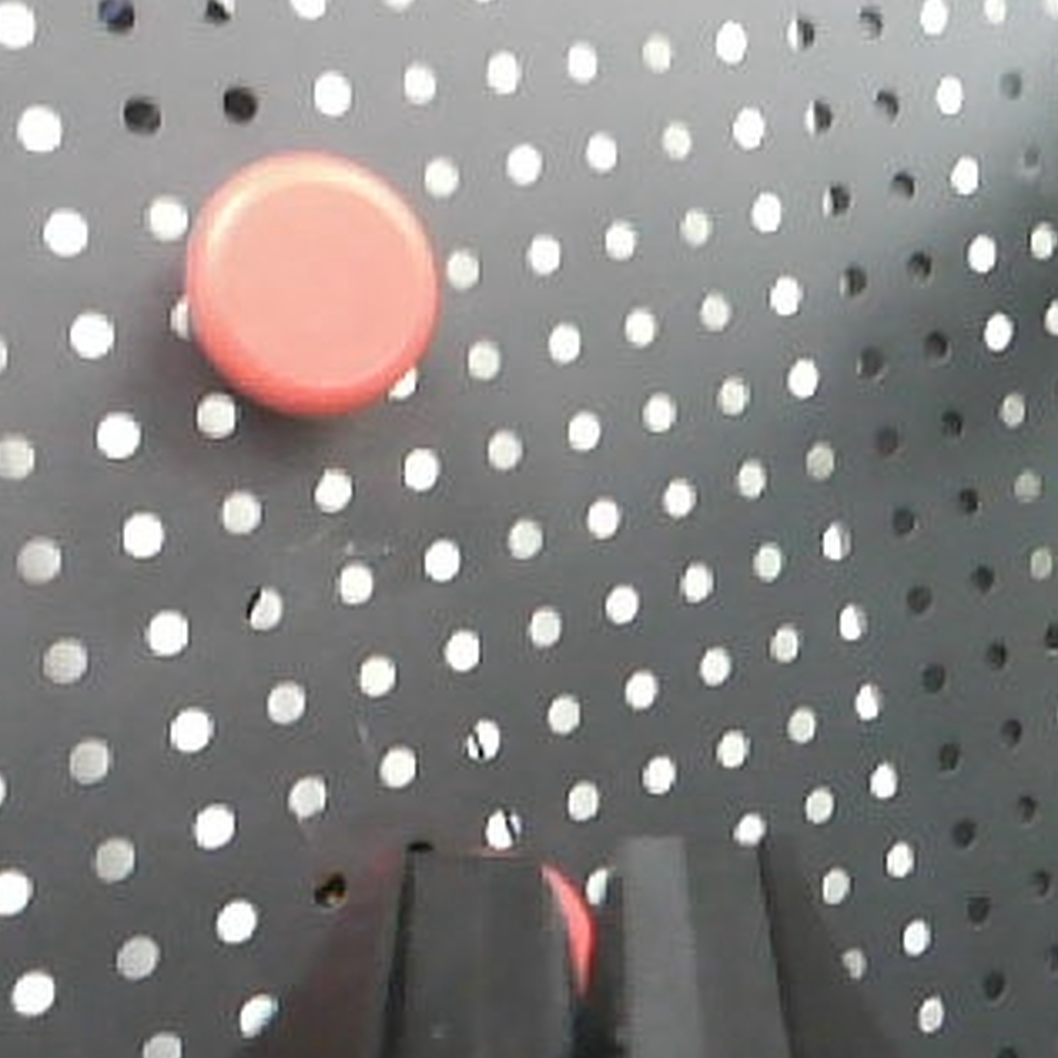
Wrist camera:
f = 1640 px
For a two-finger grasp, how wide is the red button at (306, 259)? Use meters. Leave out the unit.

0.038

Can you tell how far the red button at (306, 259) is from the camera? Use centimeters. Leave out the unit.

25.2

